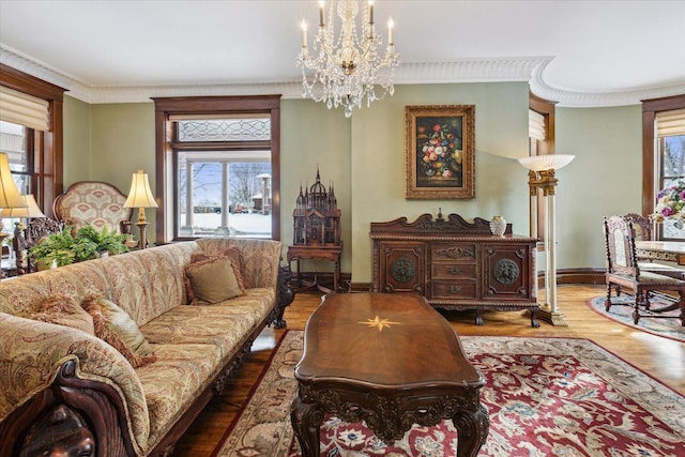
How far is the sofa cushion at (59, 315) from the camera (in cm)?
141.2
